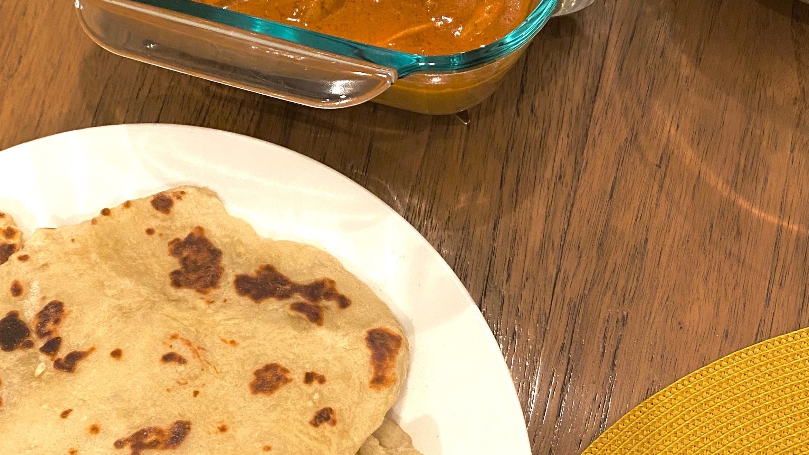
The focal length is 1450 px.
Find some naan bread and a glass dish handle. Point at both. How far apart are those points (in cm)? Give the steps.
Naan bread: at (129, 410), depth ≈ 55.4 cm
Glass dish handle: at (230, 55), depth ≈ 57.2 cm
Difference in the image plane ≈ 14.3 cm
Depth difference = 57.2 - 55.4 = 1.8 cm
Straight-line distance = √(difference in the image plane² + depth difference²) = √(14.3² + 1.8²) = 14.4 cm
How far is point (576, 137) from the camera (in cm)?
63.5
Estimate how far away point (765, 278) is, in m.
0.61
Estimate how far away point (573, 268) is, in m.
0.62
